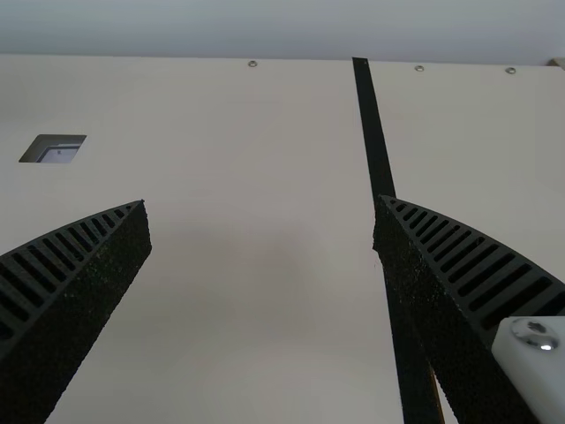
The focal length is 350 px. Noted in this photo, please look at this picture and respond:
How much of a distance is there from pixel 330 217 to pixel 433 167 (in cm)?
13.6

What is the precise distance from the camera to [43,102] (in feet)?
1.462

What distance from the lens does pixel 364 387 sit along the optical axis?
0.794 feet

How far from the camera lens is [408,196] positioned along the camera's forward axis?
1.151 ft

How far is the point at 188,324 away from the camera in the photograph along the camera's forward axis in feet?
0.890

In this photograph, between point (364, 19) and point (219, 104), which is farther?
point (364, 19)

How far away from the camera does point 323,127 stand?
0.422m

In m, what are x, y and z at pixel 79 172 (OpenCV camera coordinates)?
(-0.220, -0.042, 0.370)

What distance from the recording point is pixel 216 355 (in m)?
0.256

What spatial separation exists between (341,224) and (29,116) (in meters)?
0.406

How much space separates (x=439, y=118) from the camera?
0.429m

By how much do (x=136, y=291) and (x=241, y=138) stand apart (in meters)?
0.206

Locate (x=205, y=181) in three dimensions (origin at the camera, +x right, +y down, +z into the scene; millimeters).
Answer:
(-82, -32, 364)

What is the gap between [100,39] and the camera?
557 mm

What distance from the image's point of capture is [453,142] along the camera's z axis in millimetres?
401

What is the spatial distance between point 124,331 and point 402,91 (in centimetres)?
43.0

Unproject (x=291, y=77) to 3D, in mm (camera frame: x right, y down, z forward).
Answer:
(12, -189, 487)

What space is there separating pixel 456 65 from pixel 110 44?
0.544 m

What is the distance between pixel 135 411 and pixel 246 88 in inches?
15.19

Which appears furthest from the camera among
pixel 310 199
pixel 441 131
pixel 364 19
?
pixel 364 19

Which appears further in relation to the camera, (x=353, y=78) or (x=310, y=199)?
(x=353, y=78)

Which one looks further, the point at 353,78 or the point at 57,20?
the point at 57,20

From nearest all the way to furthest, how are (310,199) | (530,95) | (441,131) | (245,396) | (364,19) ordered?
(245,396) < (310,199) < (441,131) < (530,95) < (364,19)
